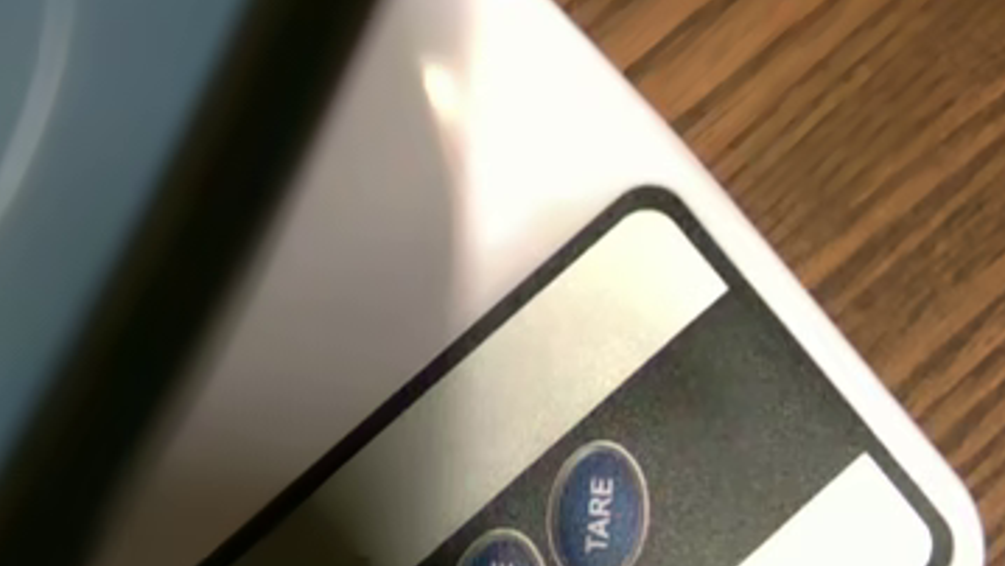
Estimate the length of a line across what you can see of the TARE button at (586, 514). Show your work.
Actual span: about 1.1 cm
Endpoints: (550, 514), (648, 514)
Span in the image = 648 - 550 = 98 px
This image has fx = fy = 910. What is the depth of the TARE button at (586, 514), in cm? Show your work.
Distance from the camera = focal length * actual span / span in the image = 910 * 1.1 / 98 = 10.2 cm
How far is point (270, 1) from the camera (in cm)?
9.9
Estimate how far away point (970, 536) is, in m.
0.101
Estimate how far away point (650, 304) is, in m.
0.098
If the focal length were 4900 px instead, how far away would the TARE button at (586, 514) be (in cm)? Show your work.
Distance from the camera = focal length * actual span / span in the image = 4900 * 1.1 / 98 = 55.0 cm
